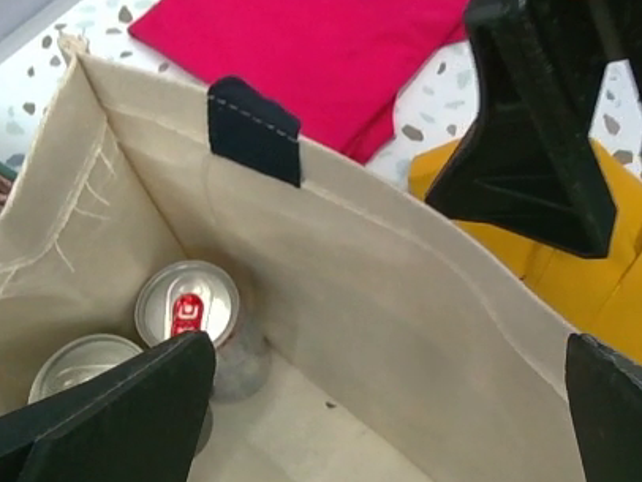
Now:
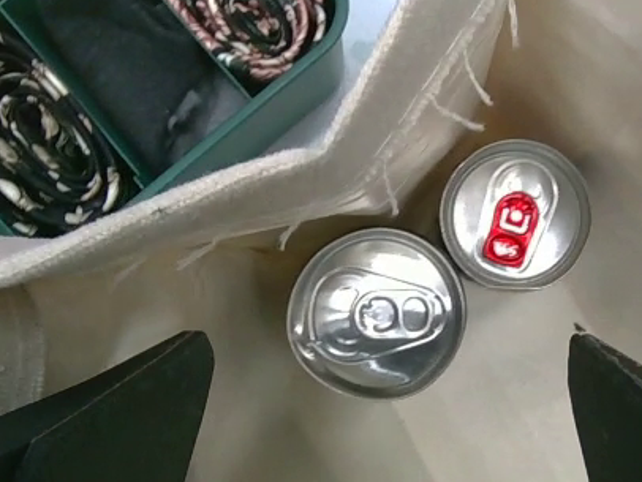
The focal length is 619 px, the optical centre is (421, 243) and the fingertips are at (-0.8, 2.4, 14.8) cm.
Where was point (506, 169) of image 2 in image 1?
[176, 282]
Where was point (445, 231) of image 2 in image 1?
[142, 332]
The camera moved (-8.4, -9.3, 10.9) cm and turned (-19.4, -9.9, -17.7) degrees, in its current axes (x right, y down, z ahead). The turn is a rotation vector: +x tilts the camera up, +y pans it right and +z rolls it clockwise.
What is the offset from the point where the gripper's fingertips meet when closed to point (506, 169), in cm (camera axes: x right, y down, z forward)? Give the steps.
Same point in image 1: (176, 282)
Lens distortion: small
Corrected for the turn = (176, 282) rotated by (19.4, 9.9, 17.7) degrees = (315, 12)
Disparity in x = 315 - 506 = -191 px
Pixels from centre = 315 - 421 = -106 px
Depth = (focal length * move right - pixels from centre * move ahead) / disparity = (619 * (-8.4) - (-106) * 10.9) / (-191) = (-5199.6 - (-1155.4)) / (-191) = -4044.2 / (-191) = 21.2 cm
Right of the camera = (x - centre x) * depth / focal length = (506 - 421) * 21.2 / 619 = 2.9 cm
Down from the camera = (y - centre y) * depth / focal length = (169 - 243) * 21.2 / 619 = -2.5 cm
Offset = (right, down, depth) - fingertips = (2.9, -2.5, 21.2) - (-0.8, 2.4, 14.8) = (3.7, -4.9, 6.4) cm
If I closed now, would that point be between the fingertips? no
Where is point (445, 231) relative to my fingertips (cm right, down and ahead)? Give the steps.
Same point in image 1: (142, 332)
Lens distortion: small
Corrected for the turn = (142, 332) rotated by (19.4, 9.9, 17.7) degrees = (274, 53)
Disparity in y = 53 - 231 = -178 px
Pixels from centre = 53 - 243 = -190 px
Depth = (focal length * move down - pixels from centre * move ahead) / disparity = (619 * (-9.3) - (-190) * 10.9) / (-178) = (-5756.7 - (-2071)) / (-178) = -3685.7 / (-178) = 20.7 cm
Right of the camera = (x - centre x) * depth / focal length = (445 - 421) * 20.7 / 619 = 0.8 cm
Down from the camera = (y - centre y) * depth / focal length = (231 - 243) * 20.7 / 619 = -0.4 cm
Offset = (right, down, depth) - fingertips = (0.8, -0.4, 20.7) - (-0.8, 2.4, 14.8) = (1.6, -2.8, 5.9) cm
If I closed now, would that point be between the fingertips? no
